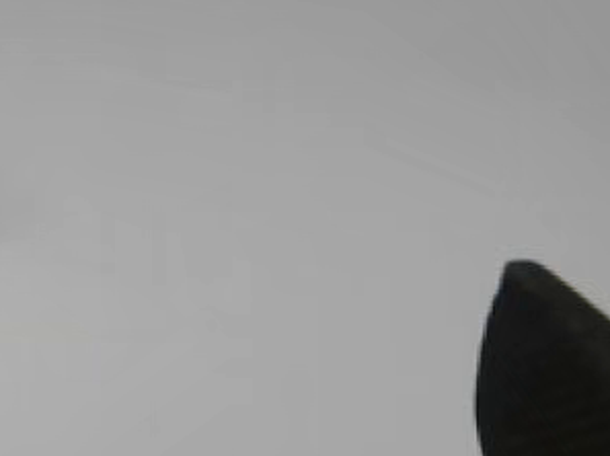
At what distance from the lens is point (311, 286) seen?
33.9 centimetres

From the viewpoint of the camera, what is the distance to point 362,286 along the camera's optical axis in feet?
1.11

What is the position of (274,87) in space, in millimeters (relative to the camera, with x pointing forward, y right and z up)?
(379, -12, 53)

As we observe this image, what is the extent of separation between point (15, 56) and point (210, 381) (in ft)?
0.50

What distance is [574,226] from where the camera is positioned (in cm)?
35.6

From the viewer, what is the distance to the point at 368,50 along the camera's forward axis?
38.9 centimetres

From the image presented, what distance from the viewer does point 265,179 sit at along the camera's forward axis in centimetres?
35.7

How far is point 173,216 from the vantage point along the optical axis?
1.142 feet

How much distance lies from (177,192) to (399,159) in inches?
3.18

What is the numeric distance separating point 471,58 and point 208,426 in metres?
0.18

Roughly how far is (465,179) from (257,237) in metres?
0.08

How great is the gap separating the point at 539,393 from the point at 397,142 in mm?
267

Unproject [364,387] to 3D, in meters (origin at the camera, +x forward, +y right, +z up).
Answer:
(0.322, 0.018, -0.049)

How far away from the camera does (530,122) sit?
37.9 cm

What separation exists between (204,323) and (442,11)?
163 mm

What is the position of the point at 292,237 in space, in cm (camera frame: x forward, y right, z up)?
(34.7, -0.4, -0.3)

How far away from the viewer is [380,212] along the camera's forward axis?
1.159 ft

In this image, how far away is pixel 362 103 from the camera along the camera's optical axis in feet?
1.24
